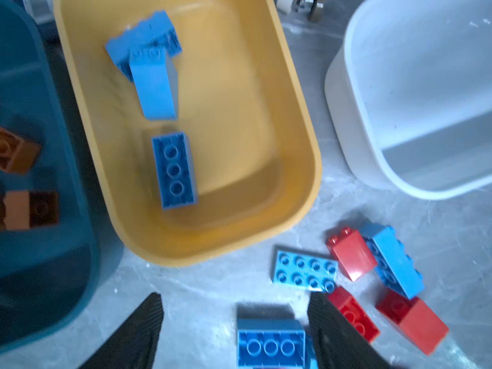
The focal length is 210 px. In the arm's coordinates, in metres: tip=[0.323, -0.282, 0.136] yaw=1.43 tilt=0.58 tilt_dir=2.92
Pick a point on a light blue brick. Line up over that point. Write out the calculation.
Light blue brick: at (301, 271)
Where the gripper would land: (235, 249)
Gap right in the picture: about 0.066 m
Gap up in the picture: about -0.020 m
Picture right, in the arm's axes = (cos(yaw), sin(yaw)) = (cos(1.43), sin(1.43)) = (0.140, 0.990)
Picture up, in the arm's axes = (-sin(yaw), cos(yaw)) = (-0.990, 0.140)
Move = gap right * picture right + gap up * picture up = 0.066 * (0.140, 0.990) + (-0.020) * (-0.990, 0.140) = (0.029, 0.063) m
Goal = tip + move = (0.323, -0.282) + (0.029, 0.063) = (0.352, -0.219) m
Length of the move = sqrt(0.029^2 + 0.063^2) = 0.069 m
Lined up before the move (within 0.02 m)? 0.069 >= 0.02, so no
